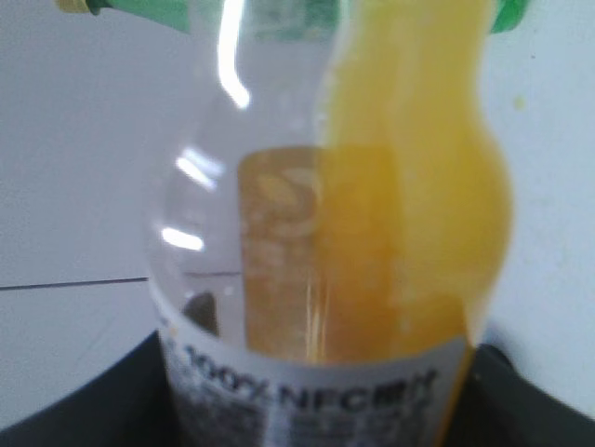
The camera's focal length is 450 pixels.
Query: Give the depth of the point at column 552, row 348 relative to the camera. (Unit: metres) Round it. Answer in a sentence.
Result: The distance from the camera to the point at column 552, row 348 is 0.22 m.
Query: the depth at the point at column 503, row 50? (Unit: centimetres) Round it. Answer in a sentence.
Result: Seen from the camera, the point at column 503, row 50 lies at a depth of 26 cm.
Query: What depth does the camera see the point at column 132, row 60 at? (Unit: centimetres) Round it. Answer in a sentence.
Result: The camera sees the point at column 132, row 60 at a depth of 40 cm.
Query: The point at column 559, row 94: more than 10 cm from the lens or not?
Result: yes
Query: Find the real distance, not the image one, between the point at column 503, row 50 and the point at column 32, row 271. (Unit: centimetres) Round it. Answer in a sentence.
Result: The 3D distance between the point at column 503, row 50 and the point at column 32, row 271 comes to 41 cm.
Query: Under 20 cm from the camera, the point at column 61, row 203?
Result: no
